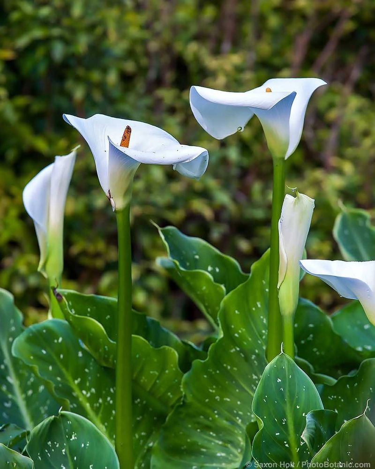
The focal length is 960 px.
the green leaf at <104, 328> z distance from camera: 108.1 cm
measured distance the calla lily flower at <133, 152> to the green flower stem at <275, 261>: 19.5 cm
the calla lily flower at <133, 152> depth: 83.0 cm
length of the calla lily flower at <133, 152>: 13.7 cm
